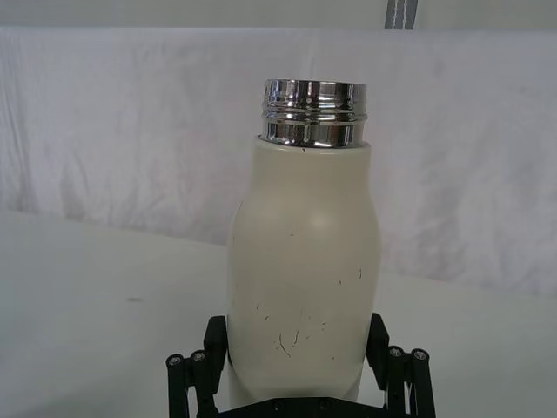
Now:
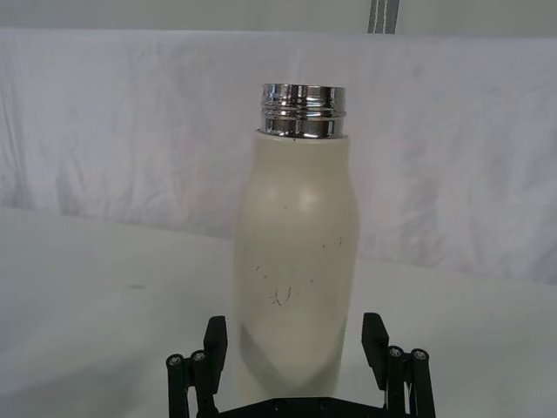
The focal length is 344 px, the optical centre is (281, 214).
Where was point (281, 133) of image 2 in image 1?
[286, 141]
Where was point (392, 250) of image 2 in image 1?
[409, 261]
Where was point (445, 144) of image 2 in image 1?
[468, 149]
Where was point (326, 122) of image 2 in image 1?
[343, 127]
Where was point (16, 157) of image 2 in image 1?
[20, 158]
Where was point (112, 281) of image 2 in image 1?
[110, 292]
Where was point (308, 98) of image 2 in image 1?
[320, 98]
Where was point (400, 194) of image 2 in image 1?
[418, 202]
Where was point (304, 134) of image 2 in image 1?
[314, 143]
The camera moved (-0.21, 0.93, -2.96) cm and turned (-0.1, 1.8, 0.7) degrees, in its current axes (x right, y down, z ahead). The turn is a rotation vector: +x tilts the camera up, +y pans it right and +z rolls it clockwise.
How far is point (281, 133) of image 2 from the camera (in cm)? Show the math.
Match in image 1: (286, 141)
Lens distortion: small
With the camera's turn undone = (286, 141) rotated by (0.1, -1.8, -0.7) degrees = (274, 140)
Shift in x = 274 − 281 = -7 px, too small to triangulate
Depth by eye ≈ 13.7 cm
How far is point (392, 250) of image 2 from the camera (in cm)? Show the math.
Match in image 1: (409, 261)
Lens distortion: small
With the camera's turn undone = (409, 261) rotated by (0.1, -1.8, -0.7) degrees = (397, 258)
Shift in y = 258 − 250 = 8 px, too small to triangulate
Depth by eye ≈ 55.1 cm
